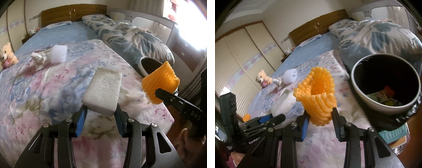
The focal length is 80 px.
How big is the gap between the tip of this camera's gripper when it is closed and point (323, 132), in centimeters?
5.1

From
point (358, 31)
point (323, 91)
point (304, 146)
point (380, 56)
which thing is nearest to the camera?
point (323, 91)

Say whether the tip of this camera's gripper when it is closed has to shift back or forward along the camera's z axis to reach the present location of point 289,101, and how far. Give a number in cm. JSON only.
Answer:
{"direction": "forward", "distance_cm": 4.4}

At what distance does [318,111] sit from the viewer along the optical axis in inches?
3.61

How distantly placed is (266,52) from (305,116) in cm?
244.9

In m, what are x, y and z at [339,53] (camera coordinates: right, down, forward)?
(0.100, -0.181, 0.373)

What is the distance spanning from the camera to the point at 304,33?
185.1cm

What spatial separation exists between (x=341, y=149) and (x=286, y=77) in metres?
0.356

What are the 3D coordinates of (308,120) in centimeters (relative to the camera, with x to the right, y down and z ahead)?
(-1.5, 4.1, 9.9)

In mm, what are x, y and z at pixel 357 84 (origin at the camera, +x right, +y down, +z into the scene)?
(94, -10, 191)

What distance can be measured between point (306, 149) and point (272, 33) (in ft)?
9.981

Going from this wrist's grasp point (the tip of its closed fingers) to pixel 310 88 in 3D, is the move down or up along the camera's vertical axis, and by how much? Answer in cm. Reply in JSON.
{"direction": "up", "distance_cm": 3.6}

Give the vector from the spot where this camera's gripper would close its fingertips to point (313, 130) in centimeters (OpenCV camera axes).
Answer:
(-1.7, 5.3, 2.5)

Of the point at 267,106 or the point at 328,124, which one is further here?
the point at 267,106

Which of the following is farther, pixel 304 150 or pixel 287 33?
pixel 287 33

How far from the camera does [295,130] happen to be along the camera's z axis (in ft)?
0.227

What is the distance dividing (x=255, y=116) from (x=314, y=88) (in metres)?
0.495

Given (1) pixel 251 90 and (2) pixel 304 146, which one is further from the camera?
(1) pixel 251 90

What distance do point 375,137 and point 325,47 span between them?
35.86 inches

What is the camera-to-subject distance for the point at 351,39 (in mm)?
348

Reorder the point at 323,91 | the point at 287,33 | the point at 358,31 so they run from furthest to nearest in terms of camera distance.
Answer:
the point at 287,33
the point at 358,31
the point at 323,91

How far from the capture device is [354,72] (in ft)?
0.652

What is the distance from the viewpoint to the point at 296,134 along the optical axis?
0.066 meters

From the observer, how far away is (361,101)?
14.8cm

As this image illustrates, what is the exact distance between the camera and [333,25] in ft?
4.840

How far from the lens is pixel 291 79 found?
36.0 centimetres

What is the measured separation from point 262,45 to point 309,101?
2498 millimetres
